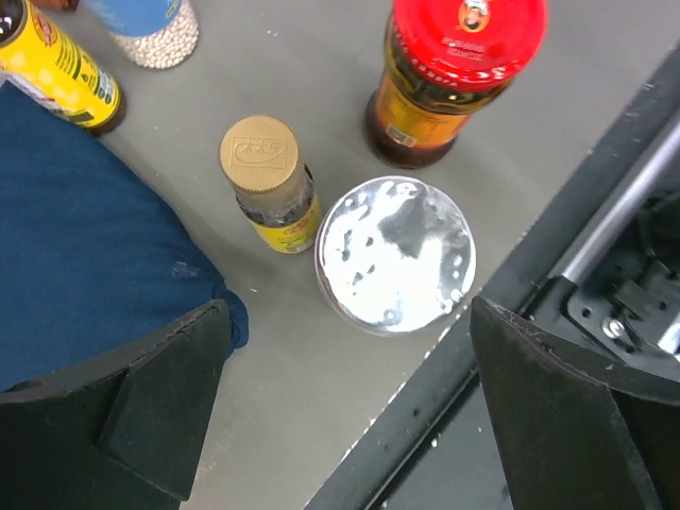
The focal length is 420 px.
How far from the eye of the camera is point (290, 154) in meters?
0.146

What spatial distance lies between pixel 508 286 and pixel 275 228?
0.663 ft

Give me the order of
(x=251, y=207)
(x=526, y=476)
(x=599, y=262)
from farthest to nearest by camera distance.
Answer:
(x=599, y=262)
(x=251, y=207)
(x=526, y=476)

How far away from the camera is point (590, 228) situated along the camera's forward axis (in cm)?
31.4

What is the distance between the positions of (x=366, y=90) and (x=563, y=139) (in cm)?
15.4

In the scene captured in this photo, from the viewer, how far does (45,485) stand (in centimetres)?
6.5

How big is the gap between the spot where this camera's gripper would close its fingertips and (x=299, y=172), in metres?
0.053

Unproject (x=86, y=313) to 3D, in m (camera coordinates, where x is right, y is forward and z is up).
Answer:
(-0.147, 0.233, -0.033)

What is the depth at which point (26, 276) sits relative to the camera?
0.794ft

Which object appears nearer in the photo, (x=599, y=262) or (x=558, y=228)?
(x=599, y=262)

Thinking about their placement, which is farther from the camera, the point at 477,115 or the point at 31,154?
the point at 477,115

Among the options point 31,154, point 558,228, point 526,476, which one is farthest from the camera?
point 558,228

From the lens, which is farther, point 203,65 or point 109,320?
point 203,65

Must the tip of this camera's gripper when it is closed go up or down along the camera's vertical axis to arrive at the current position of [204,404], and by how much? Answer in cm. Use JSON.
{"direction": "down", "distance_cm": 2.6}

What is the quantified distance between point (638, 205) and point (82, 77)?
0.386m

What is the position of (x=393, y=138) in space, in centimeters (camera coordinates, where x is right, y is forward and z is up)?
(3.0, 25.7, 7.3)

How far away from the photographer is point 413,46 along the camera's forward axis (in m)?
0.170

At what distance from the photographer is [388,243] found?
14.7cm

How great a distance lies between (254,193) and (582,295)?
0.256 m

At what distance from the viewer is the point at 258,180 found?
144 mm

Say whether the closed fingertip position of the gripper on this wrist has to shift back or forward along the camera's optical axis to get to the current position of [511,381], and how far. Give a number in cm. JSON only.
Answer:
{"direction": "back", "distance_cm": 4.0}

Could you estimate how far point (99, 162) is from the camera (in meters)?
0.266

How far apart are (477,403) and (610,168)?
0.213 m

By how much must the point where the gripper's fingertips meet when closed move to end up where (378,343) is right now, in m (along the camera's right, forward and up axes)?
(0.023, 0.142, -0.043)

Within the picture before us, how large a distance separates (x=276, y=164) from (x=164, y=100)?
0.203 metres

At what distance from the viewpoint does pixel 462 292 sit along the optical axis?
14.7cm

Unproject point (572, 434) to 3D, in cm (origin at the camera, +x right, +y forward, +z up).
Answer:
(4.4, 7.9, -3.4)
